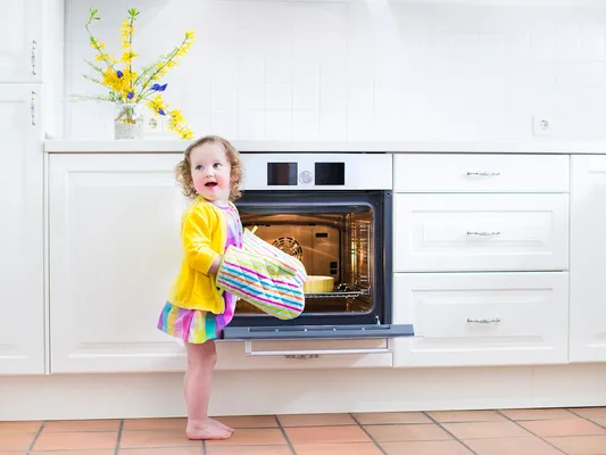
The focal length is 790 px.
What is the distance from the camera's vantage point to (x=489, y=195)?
2464 millimetres

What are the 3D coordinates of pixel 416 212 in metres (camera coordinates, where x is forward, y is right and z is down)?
(2.44, 0.35, -0.05)

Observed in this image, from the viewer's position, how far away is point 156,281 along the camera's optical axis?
7.78ft

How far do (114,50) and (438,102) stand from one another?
4.11 ft

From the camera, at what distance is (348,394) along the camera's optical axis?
2.49m

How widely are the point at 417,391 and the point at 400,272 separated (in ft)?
1.33

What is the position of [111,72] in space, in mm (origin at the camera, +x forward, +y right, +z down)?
(2633, -638, -519)

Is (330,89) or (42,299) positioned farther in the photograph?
(330,89)

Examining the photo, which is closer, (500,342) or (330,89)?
(500,342)

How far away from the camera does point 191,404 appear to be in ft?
7.29

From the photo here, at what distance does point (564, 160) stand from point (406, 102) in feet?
2.50

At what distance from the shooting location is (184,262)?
7.13 feet

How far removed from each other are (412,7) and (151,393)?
175 cm

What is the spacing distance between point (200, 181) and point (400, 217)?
0.64 m

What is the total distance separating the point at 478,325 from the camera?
8.07 feet

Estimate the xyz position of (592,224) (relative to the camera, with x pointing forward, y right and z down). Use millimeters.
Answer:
(2506, 929, -9)

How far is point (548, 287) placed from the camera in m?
2.48

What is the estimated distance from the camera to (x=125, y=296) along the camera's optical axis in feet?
7.76

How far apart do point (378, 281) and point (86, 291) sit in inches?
34.6

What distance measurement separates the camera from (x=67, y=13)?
2905 mm

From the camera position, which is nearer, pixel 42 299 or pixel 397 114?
pixel 42 299
